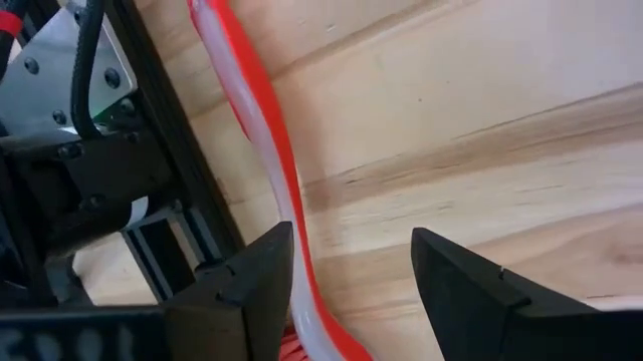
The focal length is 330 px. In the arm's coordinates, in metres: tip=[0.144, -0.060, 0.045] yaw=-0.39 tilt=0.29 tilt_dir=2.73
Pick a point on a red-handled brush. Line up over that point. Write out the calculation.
Red-handled brush: pixel (272, 161)
Where the gripper would land: (386, 166)
Offset right in the image ≈ -0.060 m
Offset up in the image ≈ 0.006 m
Image right, in the arm's axes = (cos(yaw), sin(yaw)) = (cos(-0.39), sin(-0.39)) = (0.925, -0.380)
Image up, in the arm's axes = (-sin(yaw), cos(yaw)) = (0.380, 0.925)
Move = offset right × image right + offset up × image up = -0.060 × (0.925, -0.380) + 0.006 × (0.380, 0.925) = (-0.053, 0.028) m
New position = tip + move = (0.144, -0.060) + (-0.053, 0.028) = (0.091, -0.032) m
Distance to move = √((-0.053)² + 0.028²) = 0.060 m
Lined up before moving (within 0.02 m)? 0.060 ≥ 0.02, so no
